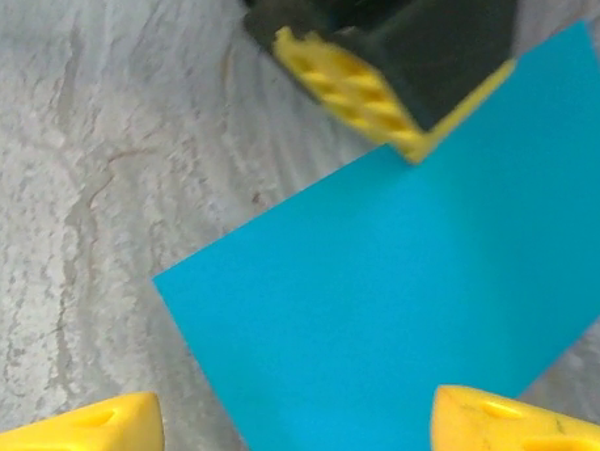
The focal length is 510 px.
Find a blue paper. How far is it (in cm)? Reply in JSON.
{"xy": [400, 279], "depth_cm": 15.7}
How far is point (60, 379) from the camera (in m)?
0.149
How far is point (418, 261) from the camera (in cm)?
16.0
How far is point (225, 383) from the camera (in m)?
0.136
